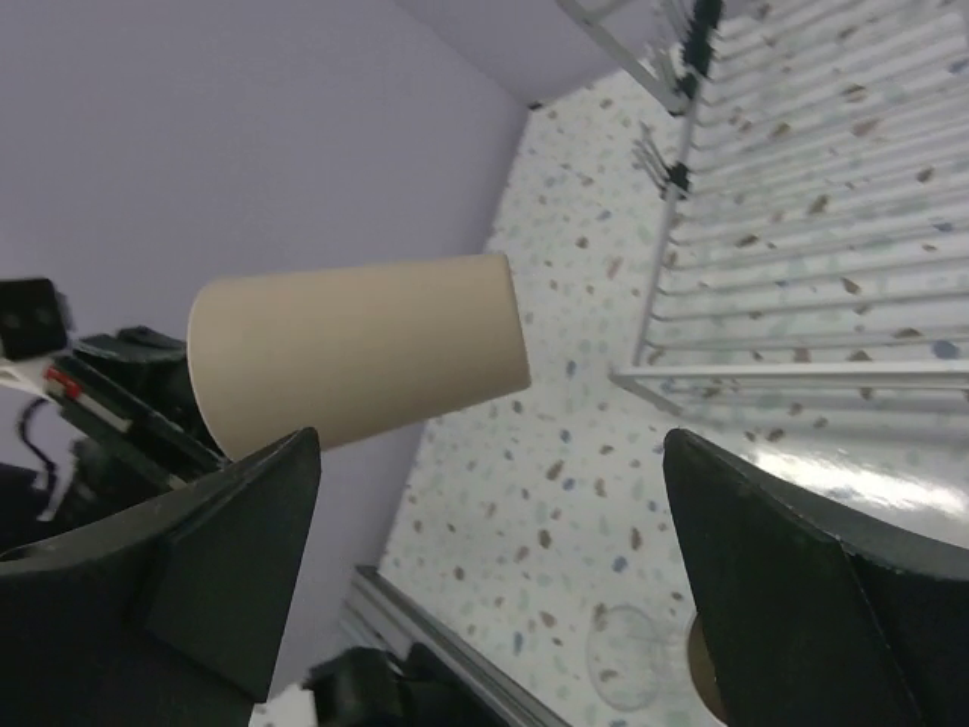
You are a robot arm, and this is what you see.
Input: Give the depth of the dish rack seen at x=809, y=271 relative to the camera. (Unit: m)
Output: Around 0.455 m
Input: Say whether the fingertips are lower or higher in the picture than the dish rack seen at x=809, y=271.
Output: Lower
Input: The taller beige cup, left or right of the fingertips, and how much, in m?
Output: 0.054 m left
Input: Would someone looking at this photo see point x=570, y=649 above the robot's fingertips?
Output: No
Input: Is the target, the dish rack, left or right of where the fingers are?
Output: Right
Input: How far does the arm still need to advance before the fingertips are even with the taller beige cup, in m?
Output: Around 0.071 m
